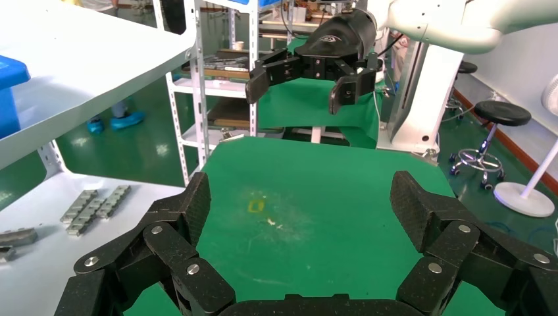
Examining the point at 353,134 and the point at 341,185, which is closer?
the point at 341,185

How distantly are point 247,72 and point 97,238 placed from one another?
3.608 feet

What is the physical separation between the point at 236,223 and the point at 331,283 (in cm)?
20.4

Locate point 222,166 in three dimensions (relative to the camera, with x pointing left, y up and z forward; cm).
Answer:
(13.9, -1.1, 69.4)

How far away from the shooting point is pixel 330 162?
2.412 ft

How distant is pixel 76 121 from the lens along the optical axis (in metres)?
0.307

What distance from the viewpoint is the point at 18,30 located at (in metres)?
0.510

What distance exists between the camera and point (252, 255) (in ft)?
1.600

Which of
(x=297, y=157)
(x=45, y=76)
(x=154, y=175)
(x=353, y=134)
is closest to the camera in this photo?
(x=45, y=76)

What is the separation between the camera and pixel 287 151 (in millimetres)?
763

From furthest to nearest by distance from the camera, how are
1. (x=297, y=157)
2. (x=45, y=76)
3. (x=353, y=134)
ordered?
(x=353, y=134) → (x=297, y=157) → (x=45, y=76)

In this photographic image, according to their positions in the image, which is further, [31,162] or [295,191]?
[31,162]

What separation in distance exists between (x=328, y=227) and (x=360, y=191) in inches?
5.50

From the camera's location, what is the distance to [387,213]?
23.30 inches

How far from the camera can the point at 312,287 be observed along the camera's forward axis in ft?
1.461

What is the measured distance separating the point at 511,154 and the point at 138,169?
3.093 meters

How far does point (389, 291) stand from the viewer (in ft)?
1.462

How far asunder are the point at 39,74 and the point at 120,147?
210.8cm

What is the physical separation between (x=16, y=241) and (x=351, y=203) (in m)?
0.713

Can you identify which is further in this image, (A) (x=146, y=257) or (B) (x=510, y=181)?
(B) (x=510, y=181)

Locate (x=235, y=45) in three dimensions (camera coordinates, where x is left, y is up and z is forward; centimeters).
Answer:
(28.3, 73.8, 182.0)

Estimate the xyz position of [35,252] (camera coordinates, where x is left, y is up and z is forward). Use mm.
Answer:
(514, -192, 599)

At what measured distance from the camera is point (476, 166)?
7.043ft
